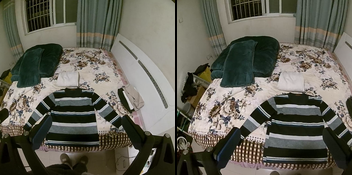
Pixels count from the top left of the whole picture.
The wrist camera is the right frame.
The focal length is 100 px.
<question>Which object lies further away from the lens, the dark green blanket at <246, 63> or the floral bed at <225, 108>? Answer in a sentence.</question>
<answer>Of the dark green blanket at <246, 63> and the floral bed at <225, 108>, the one farther from the camera is the dark green blanket.</answer>
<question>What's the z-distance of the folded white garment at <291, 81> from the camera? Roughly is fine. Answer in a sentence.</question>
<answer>The photo places the folded white garment at <291, 81> at a depth of 91 cm.</answer>
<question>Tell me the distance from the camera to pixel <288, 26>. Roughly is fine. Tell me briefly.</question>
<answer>Pixel <288, 26> sits 152 cm from the camera.</answer>
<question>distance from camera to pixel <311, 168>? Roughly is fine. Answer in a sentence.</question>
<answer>From the look of it, pixel <311, 168> is 46 cm from the camera.</answer>
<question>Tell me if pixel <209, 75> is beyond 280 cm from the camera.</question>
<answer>no</answer>
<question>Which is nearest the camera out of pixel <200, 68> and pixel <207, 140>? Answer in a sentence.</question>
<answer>Measured from the camera, the closer of pixel <200, 68> and pixel <207, 140> is pixel <207, 140>.</answer>
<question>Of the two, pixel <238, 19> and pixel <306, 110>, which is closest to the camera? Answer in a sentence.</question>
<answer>From the camera's viewpoint, the closer of pixel <238, 19> and pixel <306, 110> is pixel <306, 110>.</answer>
